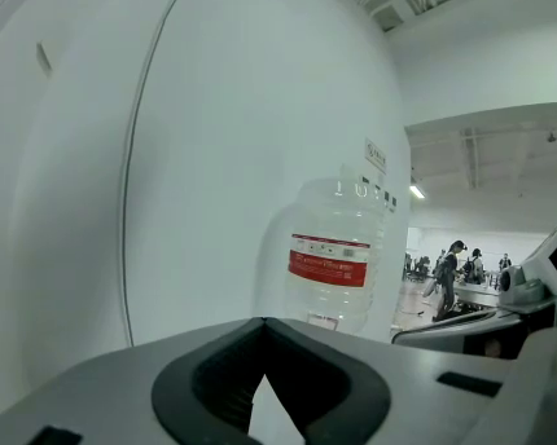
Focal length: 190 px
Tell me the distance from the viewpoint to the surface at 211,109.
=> 42.8 cm
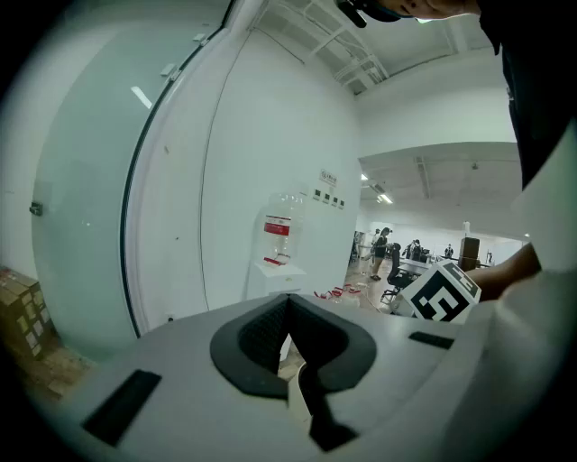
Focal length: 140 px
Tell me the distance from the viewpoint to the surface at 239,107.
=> 70.4 cm
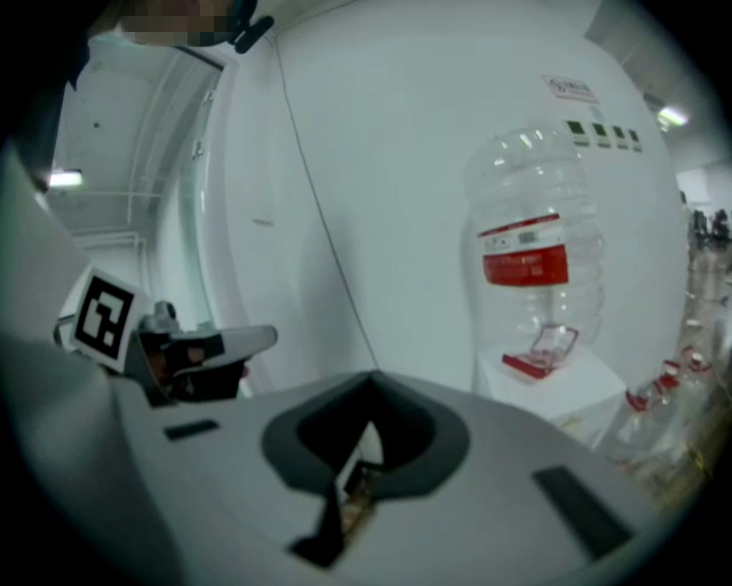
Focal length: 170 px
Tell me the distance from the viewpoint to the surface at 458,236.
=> 40.9 cm
